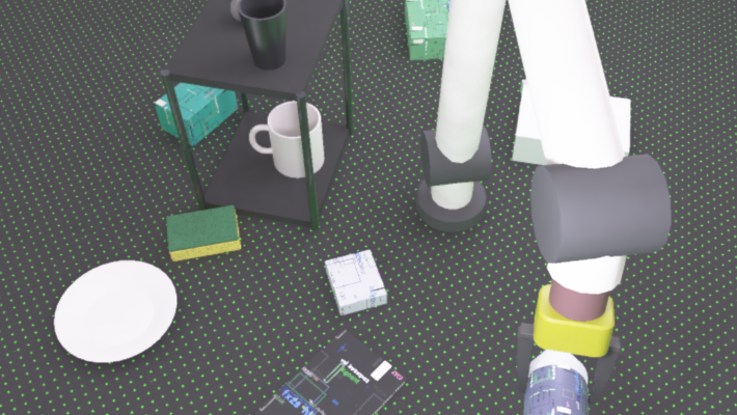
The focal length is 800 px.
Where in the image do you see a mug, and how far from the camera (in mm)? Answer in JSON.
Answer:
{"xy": [291, 146], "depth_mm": 1358}

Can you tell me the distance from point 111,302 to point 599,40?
109.0cm

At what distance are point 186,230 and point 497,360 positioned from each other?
0.543 meters

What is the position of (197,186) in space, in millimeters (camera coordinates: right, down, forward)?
(-283, -35, 1346)

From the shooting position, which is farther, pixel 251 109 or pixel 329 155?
pixel 251 109

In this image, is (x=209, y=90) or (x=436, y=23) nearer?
(x=209, y=90)

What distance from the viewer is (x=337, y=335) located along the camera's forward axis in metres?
1.222

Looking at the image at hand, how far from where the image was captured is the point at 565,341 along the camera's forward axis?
77.0 cm

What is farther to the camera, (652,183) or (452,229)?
(452,229)

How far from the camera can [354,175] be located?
143.9 centimetres

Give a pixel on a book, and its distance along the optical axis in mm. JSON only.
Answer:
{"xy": [330, 399], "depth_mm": 1155}

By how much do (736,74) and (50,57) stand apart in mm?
1390

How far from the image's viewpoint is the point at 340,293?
1.249m

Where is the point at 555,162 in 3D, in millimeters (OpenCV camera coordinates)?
(169, -41, 717)

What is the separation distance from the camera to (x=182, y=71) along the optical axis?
1.164 meters

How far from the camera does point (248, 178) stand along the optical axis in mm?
1419

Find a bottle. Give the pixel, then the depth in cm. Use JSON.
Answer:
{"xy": [555, 414], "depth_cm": 79.0}

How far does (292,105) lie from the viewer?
140.2 cm

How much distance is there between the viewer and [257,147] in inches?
55.78

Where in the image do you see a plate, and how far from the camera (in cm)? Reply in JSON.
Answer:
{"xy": [115, 311], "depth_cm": 126.4}

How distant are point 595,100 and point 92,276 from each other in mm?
884
